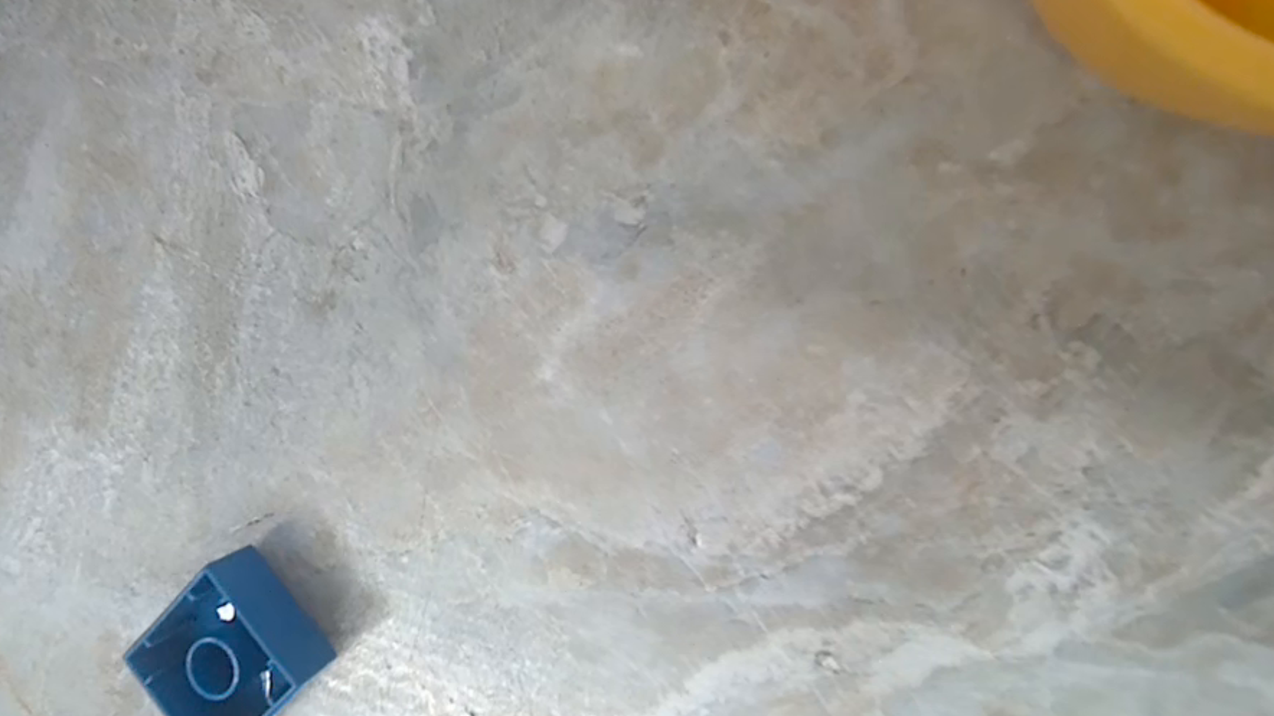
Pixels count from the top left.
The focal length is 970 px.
| width of the blue lego @ (x=232, y=649) | 37 millimetres |
| distance between the yellow container @ (x=1270, y=72) and the blue lego @ (x=232, y=649) | 194 millimetres |
| lens-to-blue lego @ (x=232, y=649) distance | 209 millimetres |
